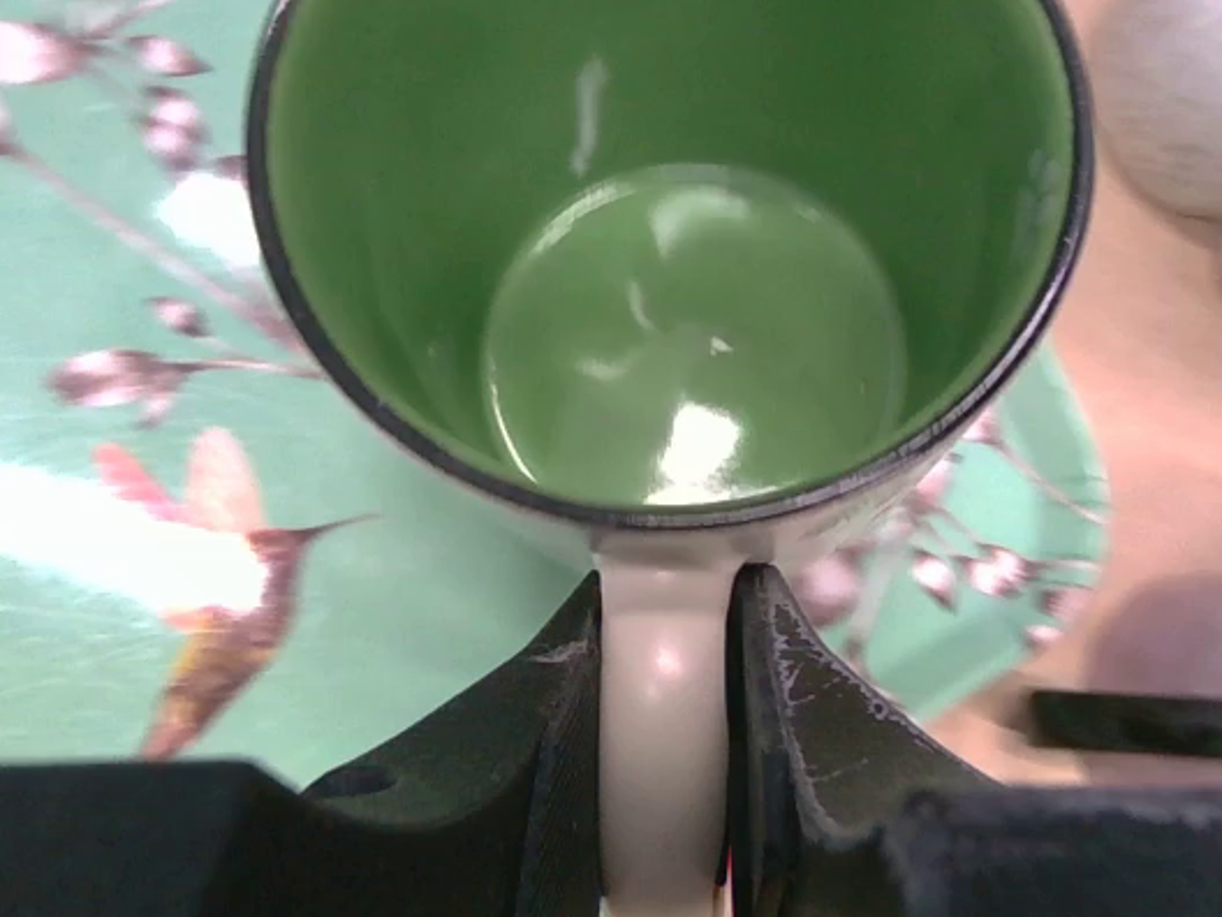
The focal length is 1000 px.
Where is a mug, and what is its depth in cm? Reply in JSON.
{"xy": [672, 163], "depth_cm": 17.3}
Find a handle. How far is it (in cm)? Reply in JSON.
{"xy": [667, 603], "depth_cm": 11.3}
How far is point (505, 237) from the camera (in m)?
0.165
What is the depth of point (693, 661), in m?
0.109
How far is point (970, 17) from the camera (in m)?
0.133
